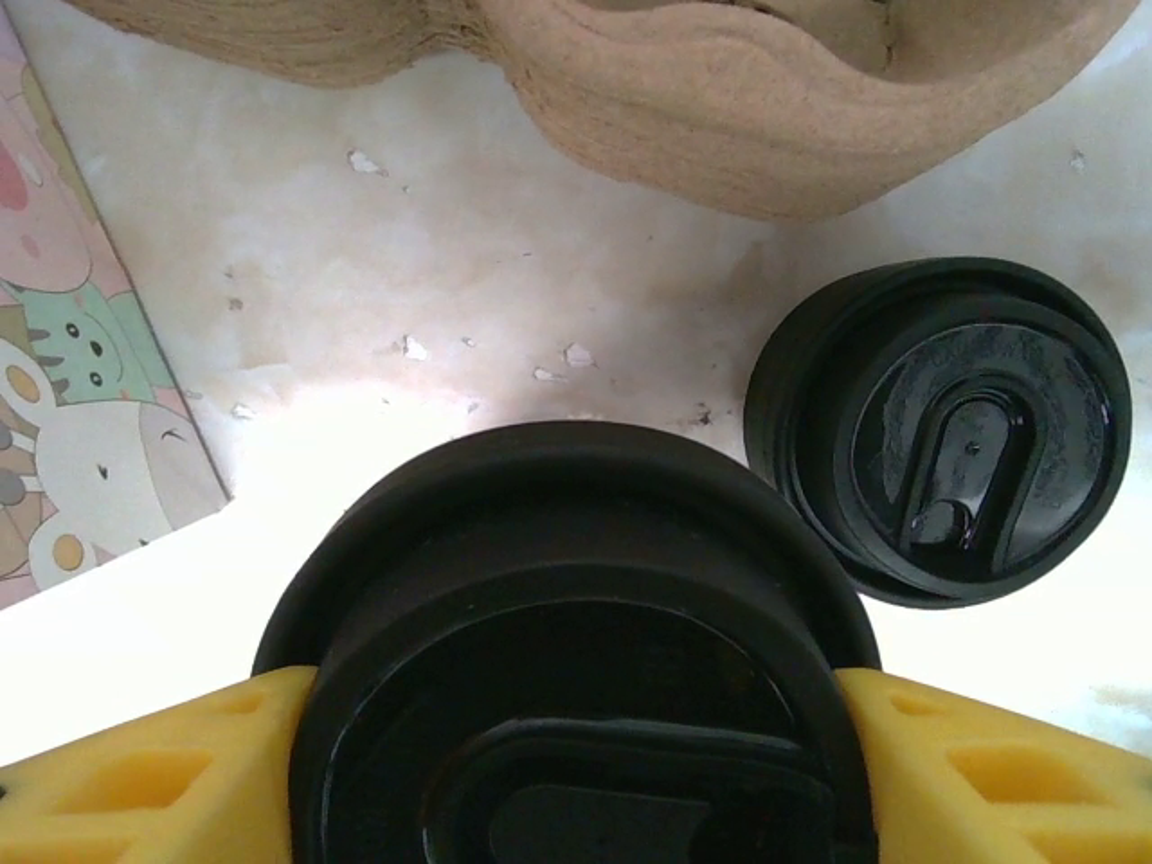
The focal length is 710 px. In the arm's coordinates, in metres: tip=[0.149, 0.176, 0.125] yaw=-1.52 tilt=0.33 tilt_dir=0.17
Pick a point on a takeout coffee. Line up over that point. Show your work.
Takeout coffee: pixel (567, 612)
Spot straight below the gripper: (581, 707)
Offset right in the image ≈ -0.001 m
Offset up in the image ≈ 0.018 m
Image right, in the arm's axes = (cos(yaw), sin(yaw)) = (cos(-1.52), sin(-1.52)) = (0.051, -0.999)
Image up, in the arm's axes = (-sin(yaw), cos(yaw)) = (0.999, 0.051)
Move = offset right × image right + offset up × image up = -0.001 × (0.051, -0.999) + 0.018 × (0.999, 0.051) = (0.018, 0.002) m
New position = tip + move = (0.149, 0.176) + (0.018, 0.002) = (0.167, 0.178) m
Length of the move = √(0.018² + 0.002²) = 0.018 m
Already lined up (within 0.02 m)? 0.018 < 0.02, so yes
